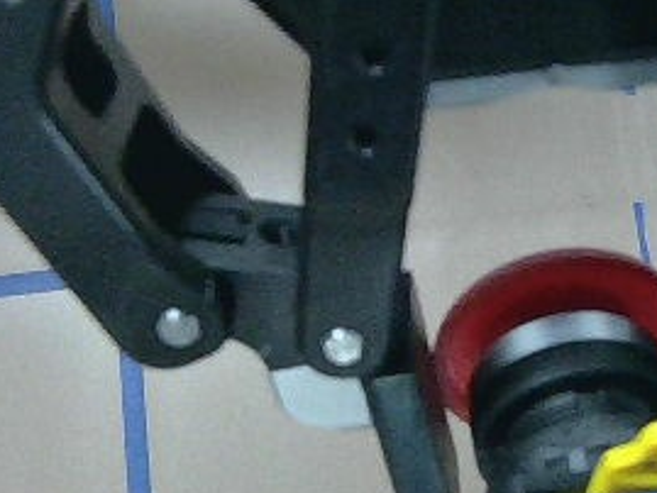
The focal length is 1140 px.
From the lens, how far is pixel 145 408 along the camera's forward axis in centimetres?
51.9

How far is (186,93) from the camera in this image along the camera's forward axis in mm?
545

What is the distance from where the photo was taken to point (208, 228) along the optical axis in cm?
14.6

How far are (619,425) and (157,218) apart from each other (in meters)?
0.066

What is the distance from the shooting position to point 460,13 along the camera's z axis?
11.4cm

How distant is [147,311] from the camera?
137mm

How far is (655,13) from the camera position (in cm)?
11.1

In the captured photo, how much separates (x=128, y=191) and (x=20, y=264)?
0.421m

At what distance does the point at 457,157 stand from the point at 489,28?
41.2 centimetres

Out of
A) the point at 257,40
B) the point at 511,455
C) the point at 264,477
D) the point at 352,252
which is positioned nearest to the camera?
the point at 352,252

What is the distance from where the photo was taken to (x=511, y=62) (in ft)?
0.384

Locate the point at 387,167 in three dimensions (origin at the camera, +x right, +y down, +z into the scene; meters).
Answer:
(0.006, -0.008, 0.121)

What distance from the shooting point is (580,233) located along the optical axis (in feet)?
1.673

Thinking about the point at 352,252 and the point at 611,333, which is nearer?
the point at 352,252

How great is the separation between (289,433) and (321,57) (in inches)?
16.03

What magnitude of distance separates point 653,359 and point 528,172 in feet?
1.208

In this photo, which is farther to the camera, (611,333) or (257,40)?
(257,40)

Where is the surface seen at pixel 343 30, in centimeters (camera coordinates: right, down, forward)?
(0.1, -2.1, 11.1)

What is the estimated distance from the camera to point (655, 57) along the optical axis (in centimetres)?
11.6

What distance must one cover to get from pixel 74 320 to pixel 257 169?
0.351ft

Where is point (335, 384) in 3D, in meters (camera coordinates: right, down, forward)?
(0.001, 0.018, 0.146)

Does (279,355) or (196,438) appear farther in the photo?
(196,438)

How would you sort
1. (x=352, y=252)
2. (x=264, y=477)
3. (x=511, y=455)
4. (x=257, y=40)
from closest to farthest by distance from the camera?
(x=352, y=252) → (x=511, y=455) → (x=264, y=477) → (x=257, y=40)
